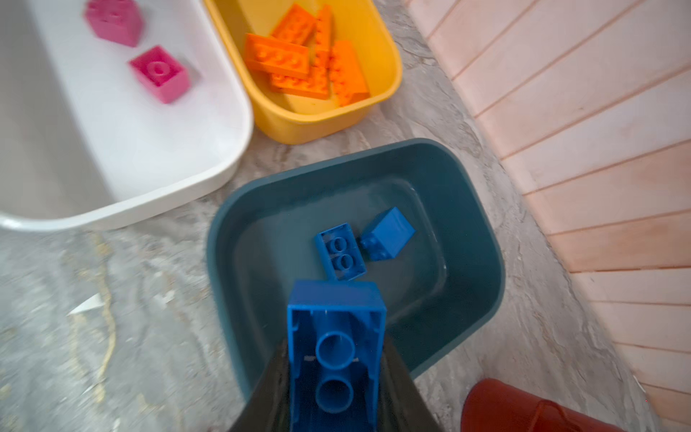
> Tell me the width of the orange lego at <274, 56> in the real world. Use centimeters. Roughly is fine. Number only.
4
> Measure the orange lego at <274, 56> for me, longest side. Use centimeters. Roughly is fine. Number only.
7
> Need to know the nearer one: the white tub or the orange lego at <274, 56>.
white tub
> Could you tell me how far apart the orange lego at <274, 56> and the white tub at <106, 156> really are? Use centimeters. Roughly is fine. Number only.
18
